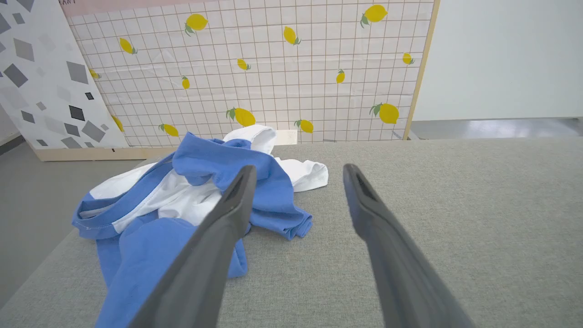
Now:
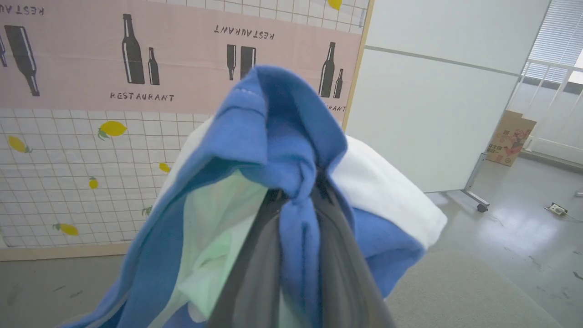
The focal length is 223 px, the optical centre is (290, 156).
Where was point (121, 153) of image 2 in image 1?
[204, 49]
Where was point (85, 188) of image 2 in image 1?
[180, 88]
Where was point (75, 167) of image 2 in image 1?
[171, 66]
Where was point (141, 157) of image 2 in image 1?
[221, 53]
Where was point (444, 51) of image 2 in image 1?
out of view
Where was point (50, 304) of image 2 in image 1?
hidden
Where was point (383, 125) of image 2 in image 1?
[492, 11]
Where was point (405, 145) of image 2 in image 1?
[523, 42]
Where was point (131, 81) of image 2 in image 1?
out of view
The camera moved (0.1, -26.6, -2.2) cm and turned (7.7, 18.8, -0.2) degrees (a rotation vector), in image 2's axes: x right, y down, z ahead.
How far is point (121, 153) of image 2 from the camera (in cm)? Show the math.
Same point in image 1: (204, 49)
Lens distortion: small
Corrected for the turn = (204, 49) rotated by (-7.7, -18.8, 0.2) degrees = (113, 66)
Disparity in y = 66 - 153 = -87 px
Pixels from centre = 66 - 156 = -90 px
Depth = (focal length * move down - pixels from centre * move ahead) / disparity = (223 * (-26.6) - (-90) * (-2.2)) / (-87) = (-5931.8 - 198) / (-87) = -6129.8 / (-87) = 70.5 cm
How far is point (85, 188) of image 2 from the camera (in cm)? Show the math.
Same point in image 1: (180, 88)
Lens distortion: too large to triangulate
Depth ≈ 72.0 cm
